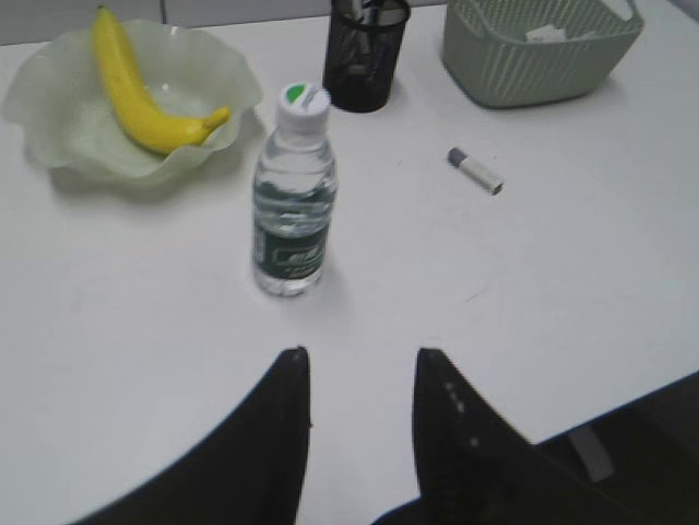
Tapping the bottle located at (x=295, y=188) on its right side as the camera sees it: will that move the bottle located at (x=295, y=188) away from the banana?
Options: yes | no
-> no
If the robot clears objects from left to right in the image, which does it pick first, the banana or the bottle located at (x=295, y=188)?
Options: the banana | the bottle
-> the banana
